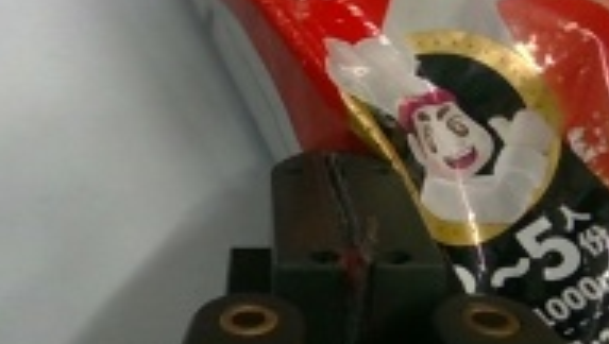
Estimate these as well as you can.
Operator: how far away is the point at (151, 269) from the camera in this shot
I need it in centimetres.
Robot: 12.1
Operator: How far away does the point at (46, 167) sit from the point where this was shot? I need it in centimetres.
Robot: 12.4
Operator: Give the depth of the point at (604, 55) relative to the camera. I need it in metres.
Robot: 0.106
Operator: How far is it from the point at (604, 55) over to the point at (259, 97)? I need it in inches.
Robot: 2.2
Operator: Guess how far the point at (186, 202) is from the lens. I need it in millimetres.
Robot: 128
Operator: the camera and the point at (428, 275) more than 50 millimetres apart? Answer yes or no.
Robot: yes
